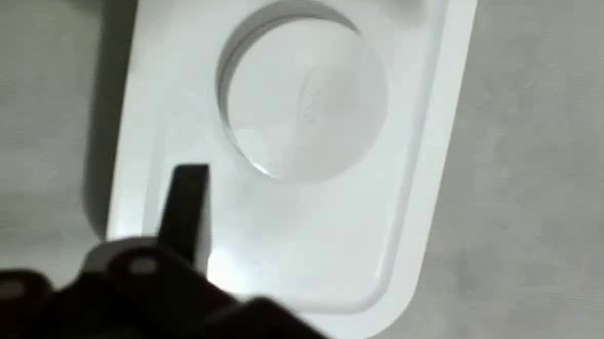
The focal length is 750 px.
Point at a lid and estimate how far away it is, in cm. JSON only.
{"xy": [299, 248], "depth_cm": 25.3}
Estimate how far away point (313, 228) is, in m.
0.253
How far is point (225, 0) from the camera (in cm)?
22.9
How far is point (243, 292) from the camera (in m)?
0.253
